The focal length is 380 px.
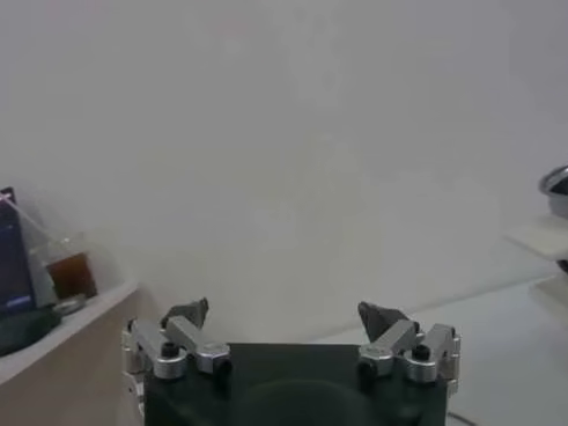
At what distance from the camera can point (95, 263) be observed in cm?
74.4

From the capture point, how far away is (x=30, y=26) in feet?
2.283

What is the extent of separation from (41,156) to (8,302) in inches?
11.42

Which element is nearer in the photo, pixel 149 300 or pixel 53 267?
pixel 53 267

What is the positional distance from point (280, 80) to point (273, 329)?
45.5cm

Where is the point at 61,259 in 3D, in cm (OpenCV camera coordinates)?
(-40.3, 8.5, 67.2)

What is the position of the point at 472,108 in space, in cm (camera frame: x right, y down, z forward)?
(31.0, -17.2, 63.5)

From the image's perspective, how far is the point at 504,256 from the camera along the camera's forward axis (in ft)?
2.178

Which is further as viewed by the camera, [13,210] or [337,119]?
[13,210]

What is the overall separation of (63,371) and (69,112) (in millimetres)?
535

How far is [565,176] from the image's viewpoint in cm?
39.4

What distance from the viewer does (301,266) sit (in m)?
0.702

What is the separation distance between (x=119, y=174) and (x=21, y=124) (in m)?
0.225

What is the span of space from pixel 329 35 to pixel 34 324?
0.630m

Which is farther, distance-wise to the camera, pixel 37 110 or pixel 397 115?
pixel 37 110

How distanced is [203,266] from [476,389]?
1.570ft

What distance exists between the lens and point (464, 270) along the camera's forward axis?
674 mm

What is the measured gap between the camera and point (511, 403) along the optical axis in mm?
417

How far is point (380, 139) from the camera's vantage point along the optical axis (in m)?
0.657

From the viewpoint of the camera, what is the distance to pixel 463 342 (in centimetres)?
55.4

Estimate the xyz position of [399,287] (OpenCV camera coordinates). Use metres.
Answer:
(0.207, 0.134, 0.689)
